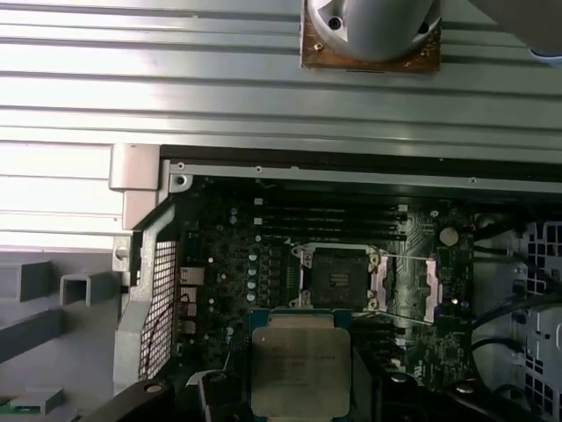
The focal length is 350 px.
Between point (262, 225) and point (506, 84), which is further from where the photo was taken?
point (506, 84)

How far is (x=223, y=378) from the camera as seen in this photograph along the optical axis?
108 mm

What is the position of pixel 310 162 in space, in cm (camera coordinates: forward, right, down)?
(22.1, 2.0, -3.3)

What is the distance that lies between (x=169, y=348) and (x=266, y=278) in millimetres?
114

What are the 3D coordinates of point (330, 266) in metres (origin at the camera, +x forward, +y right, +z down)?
(0.365, 0.054, 0.054)

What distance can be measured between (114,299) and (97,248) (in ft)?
0.20

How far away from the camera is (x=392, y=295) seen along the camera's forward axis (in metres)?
0.36

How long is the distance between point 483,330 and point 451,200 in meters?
0.15

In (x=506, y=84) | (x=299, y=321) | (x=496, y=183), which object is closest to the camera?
(x=299, y=321)

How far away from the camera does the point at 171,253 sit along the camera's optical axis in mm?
310

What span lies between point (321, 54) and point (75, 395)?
46.5 centimetres

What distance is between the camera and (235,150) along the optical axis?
0.22 metres

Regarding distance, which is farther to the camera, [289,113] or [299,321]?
[289,113]

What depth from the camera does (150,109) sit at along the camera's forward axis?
39.7 cm

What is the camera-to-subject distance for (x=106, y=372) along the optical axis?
0.38 meters

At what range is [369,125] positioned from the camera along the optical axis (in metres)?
0.40

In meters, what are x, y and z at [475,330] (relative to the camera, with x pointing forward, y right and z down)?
(0.374, 0.213, 0.125)

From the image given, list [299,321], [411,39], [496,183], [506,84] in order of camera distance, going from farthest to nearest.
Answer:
[506,84]
[411,39]
[496,183]
[299,321]

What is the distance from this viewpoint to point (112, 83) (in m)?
0.40

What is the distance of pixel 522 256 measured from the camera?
380 millimetres

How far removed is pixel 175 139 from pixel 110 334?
228mm

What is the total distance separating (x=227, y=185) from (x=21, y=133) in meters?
0.28

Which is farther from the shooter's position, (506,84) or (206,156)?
(506,84)
